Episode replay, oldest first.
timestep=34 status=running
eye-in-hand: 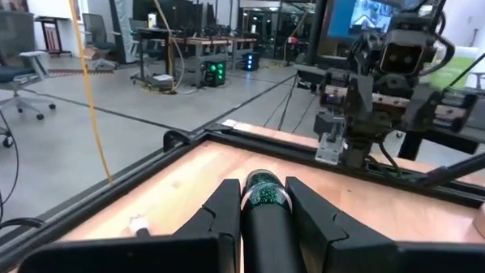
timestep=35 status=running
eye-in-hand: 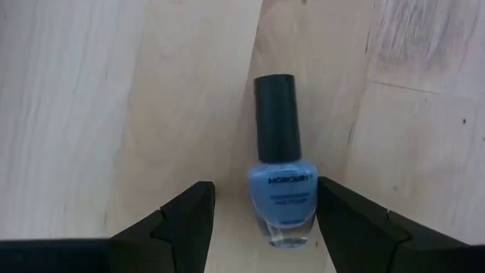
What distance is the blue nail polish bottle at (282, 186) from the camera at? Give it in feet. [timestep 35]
0.3 feet

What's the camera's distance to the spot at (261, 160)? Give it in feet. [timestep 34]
2.0 feet

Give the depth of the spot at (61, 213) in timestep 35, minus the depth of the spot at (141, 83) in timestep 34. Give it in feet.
-15.0 feet

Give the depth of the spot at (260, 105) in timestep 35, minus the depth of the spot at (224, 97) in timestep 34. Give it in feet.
-14.0 feet

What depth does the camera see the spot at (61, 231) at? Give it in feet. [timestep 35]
0.3 feet

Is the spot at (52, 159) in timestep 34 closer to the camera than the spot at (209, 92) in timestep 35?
No

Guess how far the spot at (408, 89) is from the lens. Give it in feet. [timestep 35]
0.3 feet

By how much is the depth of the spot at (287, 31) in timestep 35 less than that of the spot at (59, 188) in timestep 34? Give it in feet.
5.6 feet

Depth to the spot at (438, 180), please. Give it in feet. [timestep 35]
0.3 feet

